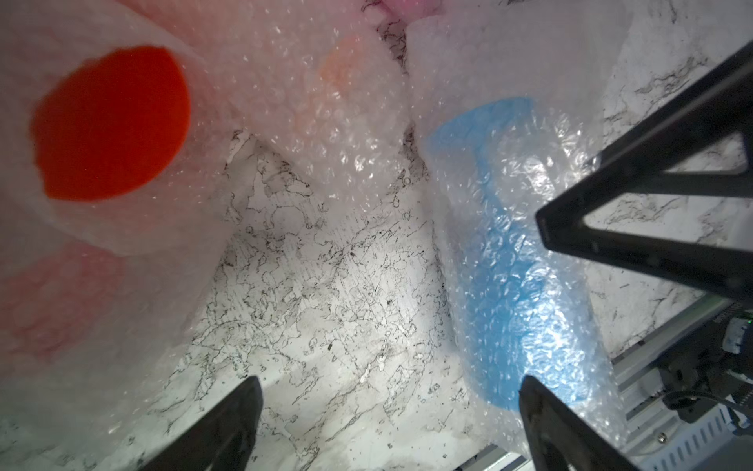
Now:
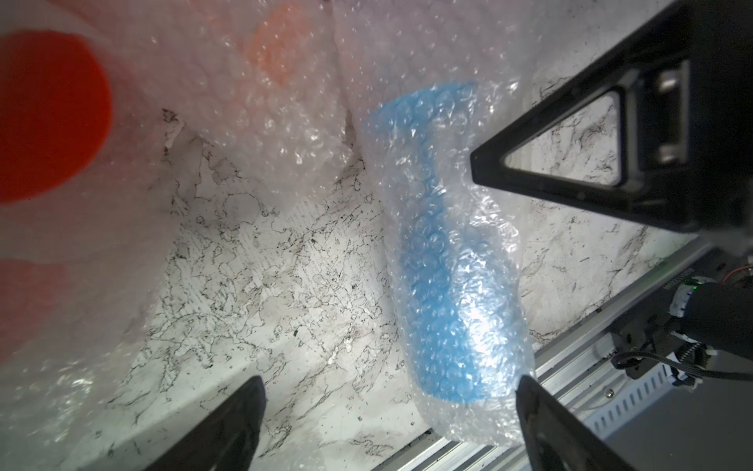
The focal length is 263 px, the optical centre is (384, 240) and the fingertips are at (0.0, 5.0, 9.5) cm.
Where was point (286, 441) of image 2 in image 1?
[312, 465]
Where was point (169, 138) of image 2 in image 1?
[230, 154]
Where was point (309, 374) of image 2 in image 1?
[340, 391]
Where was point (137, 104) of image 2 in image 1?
[212, 120]
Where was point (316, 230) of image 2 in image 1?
[355, 244]
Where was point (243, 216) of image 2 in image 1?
[289, 228]
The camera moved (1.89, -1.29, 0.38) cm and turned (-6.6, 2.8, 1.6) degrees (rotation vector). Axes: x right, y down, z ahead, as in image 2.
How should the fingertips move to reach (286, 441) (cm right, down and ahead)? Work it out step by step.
Same point in image 1: (312, 465)
Lens distortion: small
Corrected for the turn = (312, 465) rotated by (6.6, -2.8, -1.6) degrees = (310, 421)
Parallax in x = 310 - 286 = 24 px
Pixels from centre = 310 - 384 = -74 px
Depth = (focal length * move right - pixels from centre * move ahead) / parallax = (263 * 1.89 - (-74) * 0.38) / 24 = (497.07 - (-28.12)) / 24 = 525.19 / 24 = 21.9 cm
Right of the camera: about -8.3 cm
Down from the camera: about 15.7 cm
From the fingertips = (right, down, depth) - fingertips = (-8.3, 15.7, 21.9) - (0.0, 5.0, 9.5) = (-8.3, 10.7, 12.4) cm
Between the fingers? no
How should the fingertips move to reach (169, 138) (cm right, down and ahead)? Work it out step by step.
Same point in image 1: (230, 154)
Lens distortion: small
Corrected for the turn = (230, 154) rotated by (6.6, -2.8, -1.6) degrees = (201, 121)
Parallax in x = 201 - 169 = 32 px
Pixels from centre = 201 - 384 = -183 px
Depth = (focal length * move right - pixels from centre * move ahead) / parallax = (263 * 1.89 - (-183) * 0.38) / 32 = (497.07 - (-69.54)) / 32 = 566.61 / 32 = 17.7 cm
Right of the camera: about -14.5 cm
Down from the camera: about -6.4 cm
From the fingertips = (right, down, depth) - fingertips = (-14.5, -6.4, 17.7) - (0.0, 5.0, 9.5) = (-14.5, -11.4, 8.2) cm
Between the fingers? no
